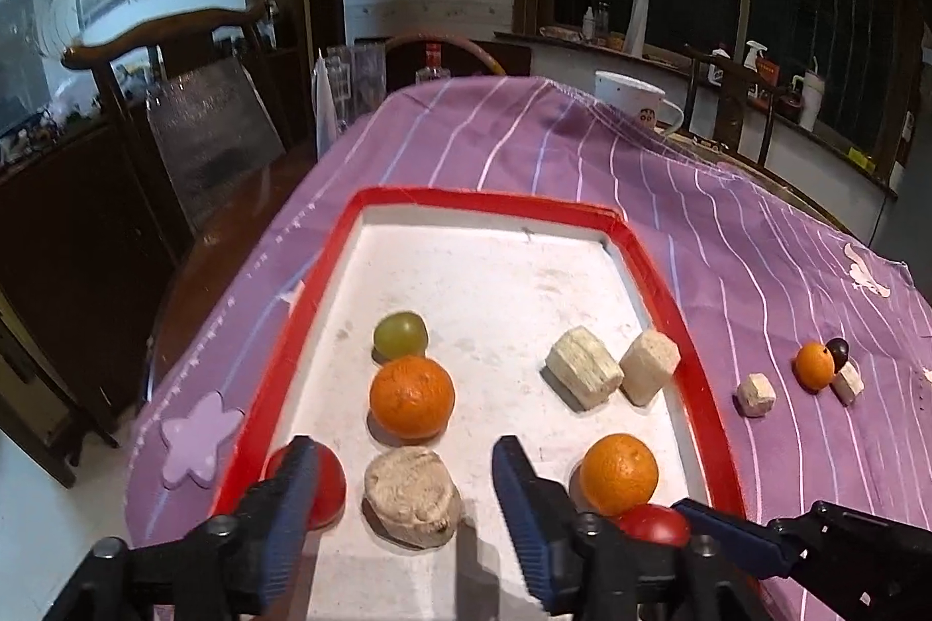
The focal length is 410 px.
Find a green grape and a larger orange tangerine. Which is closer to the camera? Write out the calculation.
Green grape: at (401, 334), depth ≈ 19.6 cm
Larger orange tangerine: at (411, 397), depth ≈ 16.0 cm
Compare the depths: 16.0 < 19.6
Closer to the camera: larger orange tangerine
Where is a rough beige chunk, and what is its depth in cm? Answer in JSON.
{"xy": [411, 506], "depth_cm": 12.9}
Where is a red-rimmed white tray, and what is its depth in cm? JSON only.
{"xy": [646, 265], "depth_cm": 22.7}
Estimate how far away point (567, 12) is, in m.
1.13
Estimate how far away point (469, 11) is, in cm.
123.0
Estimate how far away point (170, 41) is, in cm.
42.2
